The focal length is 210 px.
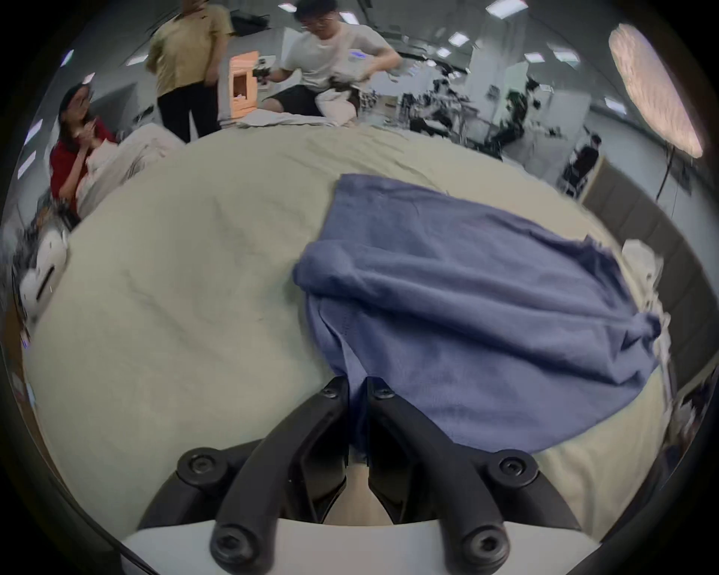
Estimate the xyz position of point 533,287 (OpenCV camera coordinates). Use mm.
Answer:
(163, 0, 156)

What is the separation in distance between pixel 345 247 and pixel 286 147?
0.360 metres

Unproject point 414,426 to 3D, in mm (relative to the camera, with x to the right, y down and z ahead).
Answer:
(19, 49, 63)

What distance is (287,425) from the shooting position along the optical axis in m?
0.064

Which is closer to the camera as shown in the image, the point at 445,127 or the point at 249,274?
the point at 249,274

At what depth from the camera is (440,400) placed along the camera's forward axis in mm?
100

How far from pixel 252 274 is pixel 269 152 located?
0.331 m

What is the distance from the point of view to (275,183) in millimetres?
247

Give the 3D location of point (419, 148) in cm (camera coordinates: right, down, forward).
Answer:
(15.6, -36.5, 46.5)

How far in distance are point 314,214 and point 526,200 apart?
1.599 ft

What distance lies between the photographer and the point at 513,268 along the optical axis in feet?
0.570

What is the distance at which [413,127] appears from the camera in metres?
2.967

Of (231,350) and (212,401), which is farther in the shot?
(231,350)

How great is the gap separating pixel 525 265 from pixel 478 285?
97 millimetres

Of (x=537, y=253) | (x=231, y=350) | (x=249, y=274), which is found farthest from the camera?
(x=537, y=253)

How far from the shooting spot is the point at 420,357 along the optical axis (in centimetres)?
11.3

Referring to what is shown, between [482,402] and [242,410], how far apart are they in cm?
13.3

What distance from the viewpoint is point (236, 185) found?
0.243 metres

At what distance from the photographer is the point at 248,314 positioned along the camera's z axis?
12.6 centimetres

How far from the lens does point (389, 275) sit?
0.143 meters

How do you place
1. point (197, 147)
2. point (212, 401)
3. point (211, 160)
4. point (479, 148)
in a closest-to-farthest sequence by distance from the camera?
point (212, 401), point (211, 160), point (197, 147), point (479, 148)

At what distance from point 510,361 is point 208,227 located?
288 mm

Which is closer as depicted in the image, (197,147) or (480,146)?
(197,147)
